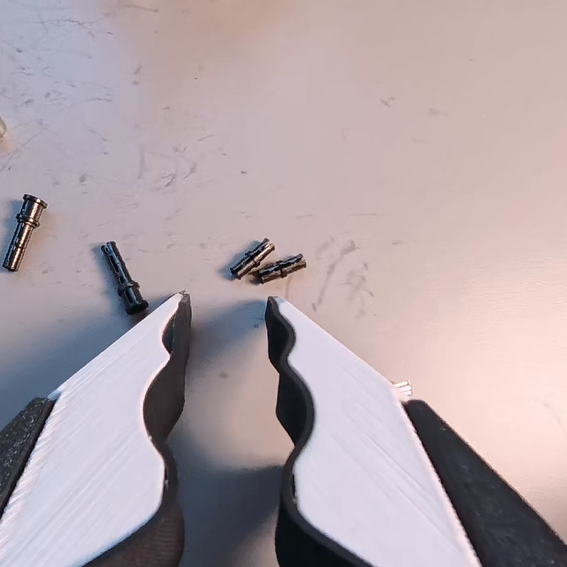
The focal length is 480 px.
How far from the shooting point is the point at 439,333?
165 mm

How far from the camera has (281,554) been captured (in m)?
0.074

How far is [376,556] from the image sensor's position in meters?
0.063

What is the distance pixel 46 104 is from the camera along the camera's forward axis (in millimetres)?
164

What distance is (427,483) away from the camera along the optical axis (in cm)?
7.6

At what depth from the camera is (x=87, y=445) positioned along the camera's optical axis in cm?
7.8

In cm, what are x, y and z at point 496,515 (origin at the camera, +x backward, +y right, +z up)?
(-7.1, 3.2, -3.6)

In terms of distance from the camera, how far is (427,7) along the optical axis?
19.9 cm

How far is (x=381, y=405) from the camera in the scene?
94 mm

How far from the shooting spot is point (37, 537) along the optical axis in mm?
60

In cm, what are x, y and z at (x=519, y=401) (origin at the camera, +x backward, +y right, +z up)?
(-16.3, 7.7, -4.2)
